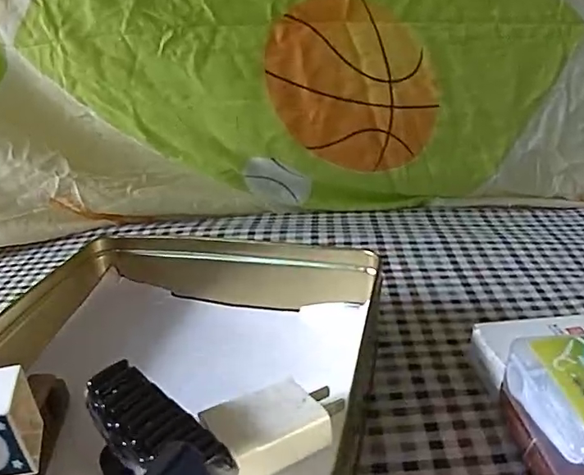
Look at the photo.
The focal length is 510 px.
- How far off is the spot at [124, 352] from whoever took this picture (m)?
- about 0.277 meters
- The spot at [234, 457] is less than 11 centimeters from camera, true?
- no
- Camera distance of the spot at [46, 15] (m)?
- about 0.372 meters
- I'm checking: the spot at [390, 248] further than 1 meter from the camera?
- no
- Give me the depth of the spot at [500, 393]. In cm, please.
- about 21.6 centimeters
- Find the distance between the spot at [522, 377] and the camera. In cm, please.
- about 19.2 centimeters
